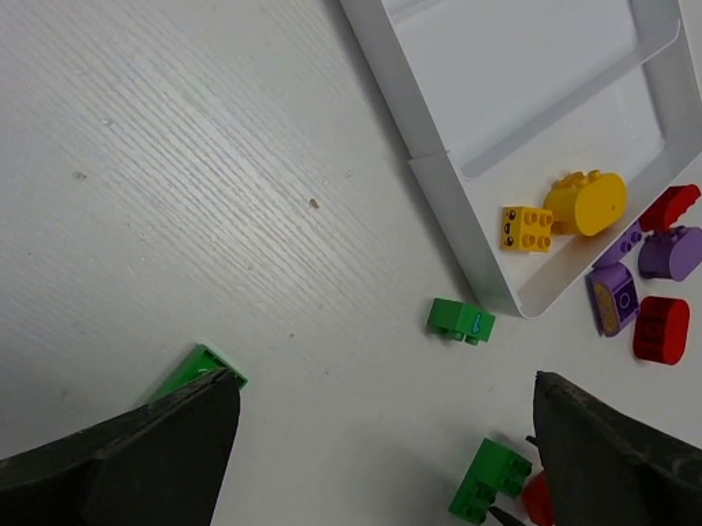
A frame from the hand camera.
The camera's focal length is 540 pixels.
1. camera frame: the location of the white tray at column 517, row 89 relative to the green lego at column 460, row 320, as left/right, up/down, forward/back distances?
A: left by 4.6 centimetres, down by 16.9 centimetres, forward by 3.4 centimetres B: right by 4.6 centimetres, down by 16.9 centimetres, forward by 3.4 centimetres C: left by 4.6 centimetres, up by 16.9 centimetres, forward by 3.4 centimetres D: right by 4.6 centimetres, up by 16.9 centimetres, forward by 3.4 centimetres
D
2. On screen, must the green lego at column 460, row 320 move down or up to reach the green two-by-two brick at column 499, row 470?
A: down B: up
A
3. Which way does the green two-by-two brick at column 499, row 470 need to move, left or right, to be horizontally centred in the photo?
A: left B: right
A
